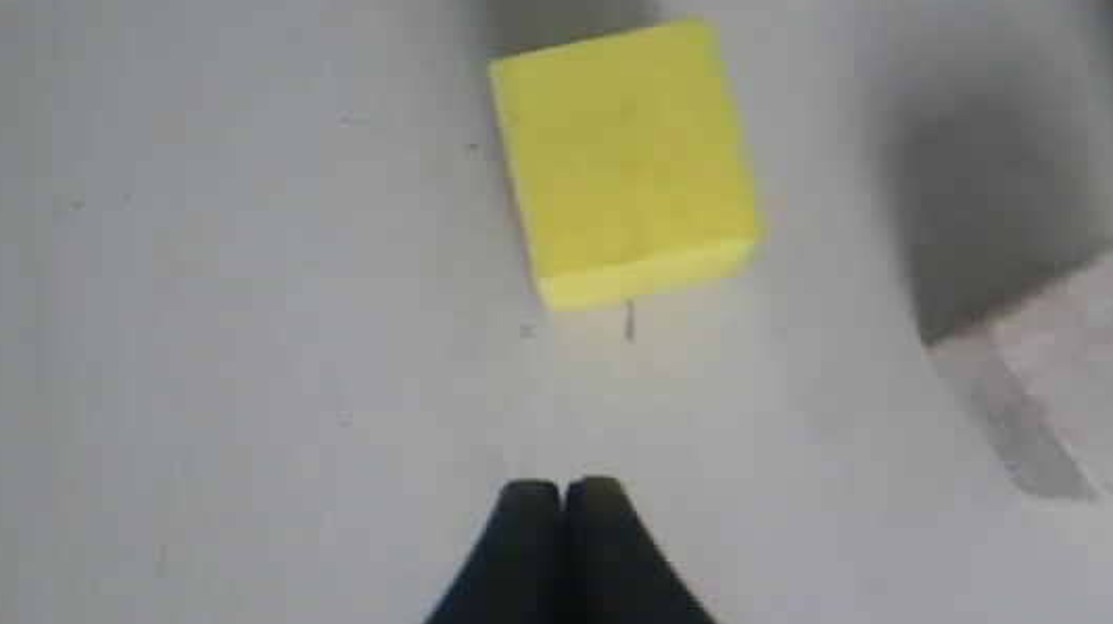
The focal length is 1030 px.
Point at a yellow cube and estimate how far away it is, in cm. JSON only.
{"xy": [625, 163], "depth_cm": 26.7}
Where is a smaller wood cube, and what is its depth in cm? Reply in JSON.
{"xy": [1097, 362], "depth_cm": 26.2}
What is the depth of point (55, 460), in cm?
32.2
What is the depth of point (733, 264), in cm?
29.6
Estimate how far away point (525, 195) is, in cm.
26.7
